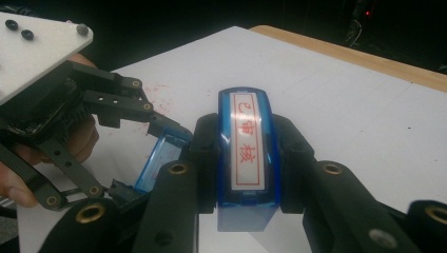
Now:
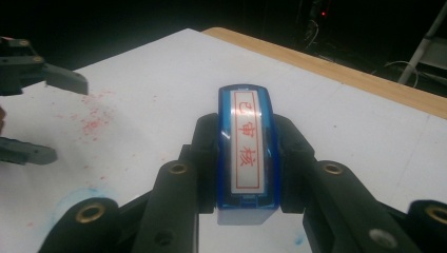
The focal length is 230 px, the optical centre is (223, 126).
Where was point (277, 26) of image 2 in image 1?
[318, 27]
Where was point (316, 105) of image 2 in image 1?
[384, 105]
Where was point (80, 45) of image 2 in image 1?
[130, 43]
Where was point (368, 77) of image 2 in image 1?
[440, 77]
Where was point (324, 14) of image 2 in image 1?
[368, 13]
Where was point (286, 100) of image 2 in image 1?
[348, 99]
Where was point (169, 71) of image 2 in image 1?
[220, 67]
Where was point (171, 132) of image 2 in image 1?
hidden
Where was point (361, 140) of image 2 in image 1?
[444, 145]
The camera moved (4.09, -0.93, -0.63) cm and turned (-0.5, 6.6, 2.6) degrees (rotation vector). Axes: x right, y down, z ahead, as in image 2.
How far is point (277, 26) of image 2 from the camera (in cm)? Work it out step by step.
Same point in image 1: (318, 27)
Lens distortion: small
Without the rotation = (318, 27) rotated by (0.5, -6.6, -2.6) degrees = (284, 25)
Parallax in x = 284 - 277 = 7 px, too small to triangulate
Estimated depth ~ 145.0 cm
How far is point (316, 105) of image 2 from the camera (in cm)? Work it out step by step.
Same point in image 1: (384, 105)
Lens distortion: small
Without the rotation = (384, 105) rotated by (0.5, -6.6, -2.6) degrees = (346, 98)
Parallax in x = 346 - 316 = 30 px
Pixels from centre = 346 - 223 = 123 px
Depth = (focal length * move right - pixels from centre * move ahead) / parallax = (230 * 4.09 - 123 * (-0.63)) / 30 = (940.7 - (-77.49)) / 30 = 1018.19 / 30 = 33.9 cm
